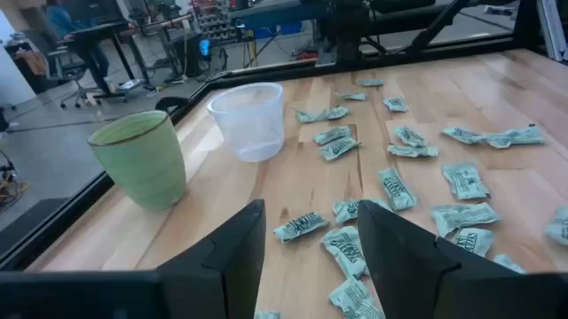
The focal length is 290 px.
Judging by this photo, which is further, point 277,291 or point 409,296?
point 277,291

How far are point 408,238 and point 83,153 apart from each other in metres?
2.727

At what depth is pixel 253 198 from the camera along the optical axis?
28.4cm

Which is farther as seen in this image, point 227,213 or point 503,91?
point 503,91

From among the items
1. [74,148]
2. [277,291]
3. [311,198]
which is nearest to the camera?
[277,291]

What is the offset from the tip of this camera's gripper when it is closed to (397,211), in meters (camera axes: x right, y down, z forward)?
(0.080, 0.021, 0.126)

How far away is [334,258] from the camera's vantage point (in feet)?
0.706

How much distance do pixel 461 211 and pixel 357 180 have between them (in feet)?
0.294

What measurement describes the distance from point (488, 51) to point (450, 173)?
0.341 metres

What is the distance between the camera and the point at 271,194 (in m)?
0.283

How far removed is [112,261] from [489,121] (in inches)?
15.53

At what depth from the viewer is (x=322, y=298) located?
0.193 metres

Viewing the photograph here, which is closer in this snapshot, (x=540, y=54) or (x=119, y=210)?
(x=119, y=210)

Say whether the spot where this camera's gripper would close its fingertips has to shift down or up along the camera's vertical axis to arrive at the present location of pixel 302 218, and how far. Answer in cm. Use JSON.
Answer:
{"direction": "down", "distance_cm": 2.8}

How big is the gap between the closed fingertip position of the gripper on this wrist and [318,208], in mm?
149

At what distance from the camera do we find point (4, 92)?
327.6 centimetres

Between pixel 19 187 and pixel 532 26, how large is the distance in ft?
9.236

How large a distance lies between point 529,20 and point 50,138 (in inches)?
132.00

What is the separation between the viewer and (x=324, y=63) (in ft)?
1.854

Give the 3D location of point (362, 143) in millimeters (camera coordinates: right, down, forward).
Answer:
(83, -21, 317)

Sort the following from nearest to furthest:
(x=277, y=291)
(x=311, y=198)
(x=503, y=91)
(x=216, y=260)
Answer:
1. (x=216, y=260)
2. (x=277, y=291)
3. (x=311, y=198)
4. (x=503, y=91)

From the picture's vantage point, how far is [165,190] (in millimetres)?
299

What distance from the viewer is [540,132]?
275mm

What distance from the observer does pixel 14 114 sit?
3293 millimetres

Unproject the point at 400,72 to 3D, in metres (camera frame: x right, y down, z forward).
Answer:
(0.175, -0.140, 0.440)

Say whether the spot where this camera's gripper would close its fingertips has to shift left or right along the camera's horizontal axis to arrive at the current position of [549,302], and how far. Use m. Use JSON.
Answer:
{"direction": "right", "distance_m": 0.024}

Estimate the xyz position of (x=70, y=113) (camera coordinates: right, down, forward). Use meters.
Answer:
(-2.317, -0.528, 3.047)
